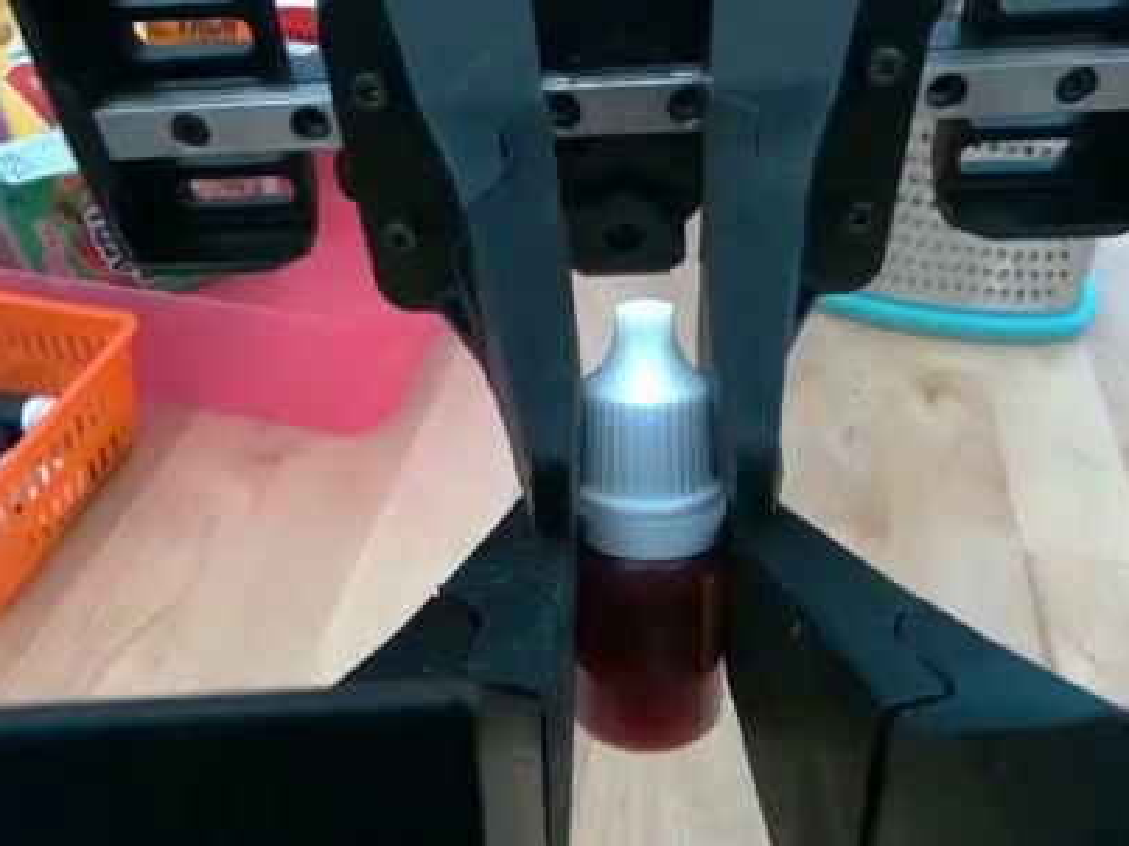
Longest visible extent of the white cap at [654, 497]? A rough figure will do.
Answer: approx. 3 cm
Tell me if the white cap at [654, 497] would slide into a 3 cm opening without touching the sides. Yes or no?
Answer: yes
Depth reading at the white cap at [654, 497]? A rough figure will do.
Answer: approx. 9 cm
